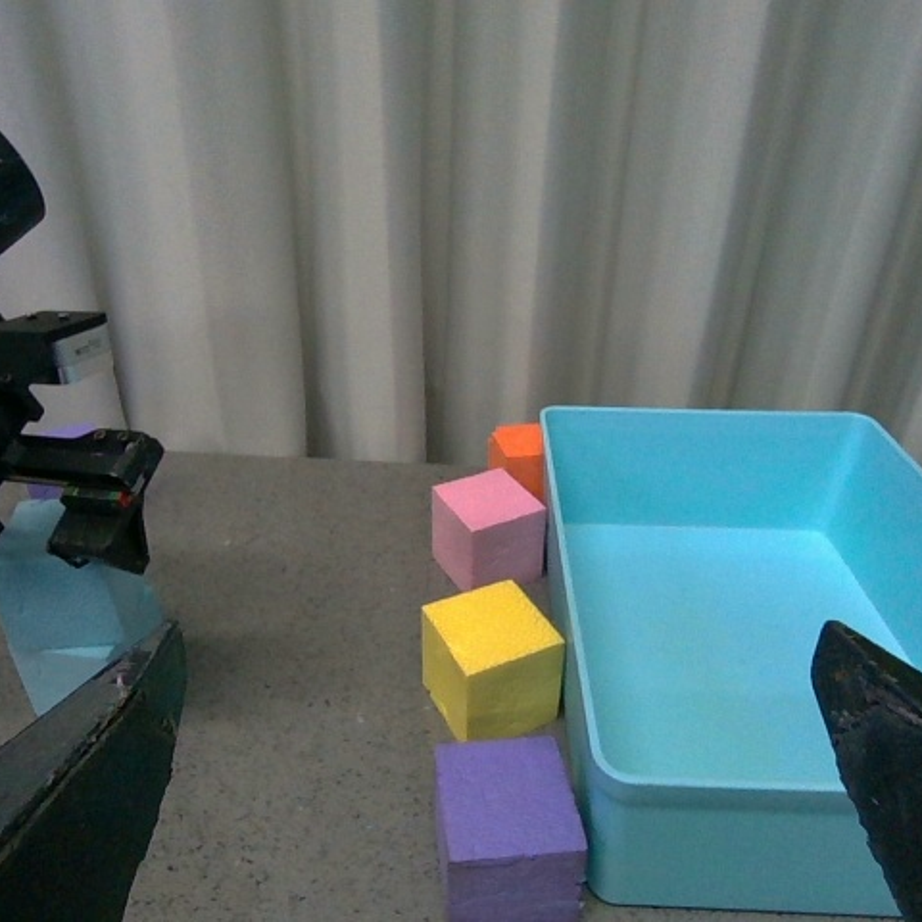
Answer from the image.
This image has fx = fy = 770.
Input: pointing at the purple cube at (x=511, y=844): required horizontal and vertical move
Measure in mm. Digits only. Use signs: + is left and up.
Output: [-28, -215]
Input: From the camera, how far is the purple cube at (x=511, y=844) (mm)? Digits only.
Output: 308
